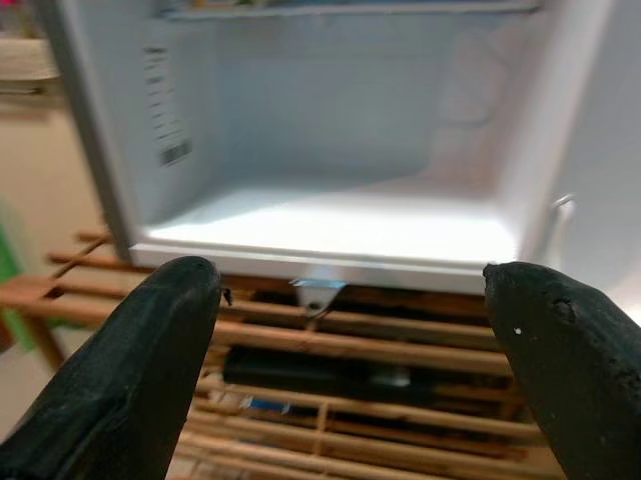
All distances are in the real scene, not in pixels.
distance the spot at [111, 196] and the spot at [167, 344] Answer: 336mm
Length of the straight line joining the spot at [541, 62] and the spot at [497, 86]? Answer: 104mm
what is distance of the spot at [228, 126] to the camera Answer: 511mm
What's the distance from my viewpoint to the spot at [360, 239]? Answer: 367mm
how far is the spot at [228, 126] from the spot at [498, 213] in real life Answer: 332mm
